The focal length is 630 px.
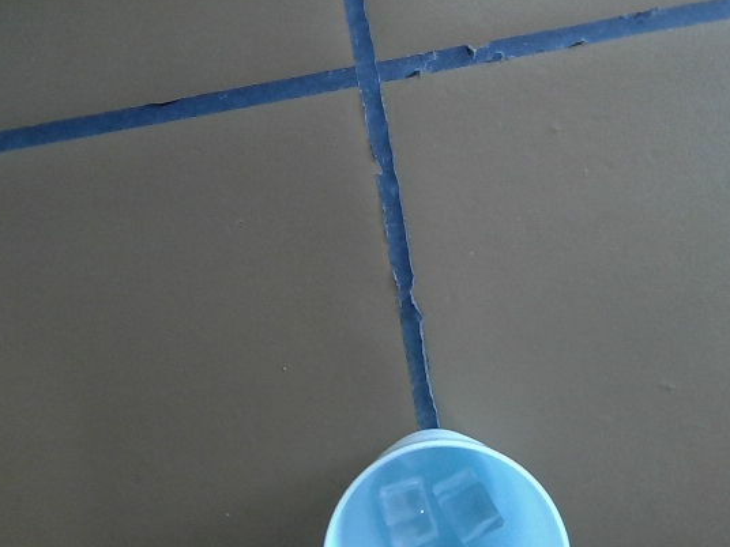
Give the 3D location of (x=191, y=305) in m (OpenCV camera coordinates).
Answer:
(-0.079, 0.015, 0.293)

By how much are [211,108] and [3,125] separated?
100 millimetres

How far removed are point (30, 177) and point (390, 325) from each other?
0.597 ft

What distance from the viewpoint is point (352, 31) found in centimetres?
29.6

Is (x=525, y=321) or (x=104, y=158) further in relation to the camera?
(x=104, y=158)

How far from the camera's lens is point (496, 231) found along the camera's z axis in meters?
0.28

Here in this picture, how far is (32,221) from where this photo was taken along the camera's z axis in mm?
301

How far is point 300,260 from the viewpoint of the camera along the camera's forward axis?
290mm

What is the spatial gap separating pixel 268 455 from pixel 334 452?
0.03m

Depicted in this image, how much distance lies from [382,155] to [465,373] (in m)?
0.11

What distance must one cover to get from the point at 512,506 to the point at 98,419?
0.19m

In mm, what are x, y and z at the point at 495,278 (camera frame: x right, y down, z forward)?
(59, 2, 282)

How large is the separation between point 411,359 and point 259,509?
0.315 feet

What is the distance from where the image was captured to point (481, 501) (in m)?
0.26

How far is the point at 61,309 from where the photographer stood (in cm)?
29.7

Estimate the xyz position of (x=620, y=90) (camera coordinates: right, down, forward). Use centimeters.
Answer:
(11.7, -8.4, 28.4)

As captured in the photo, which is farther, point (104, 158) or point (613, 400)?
point (104, 158)

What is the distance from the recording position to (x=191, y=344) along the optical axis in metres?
0.29

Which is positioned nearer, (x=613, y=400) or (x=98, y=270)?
(x=613, y=400)

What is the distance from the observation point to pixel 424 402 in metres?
0.28

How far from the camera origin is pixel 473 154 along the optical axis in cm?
28.7
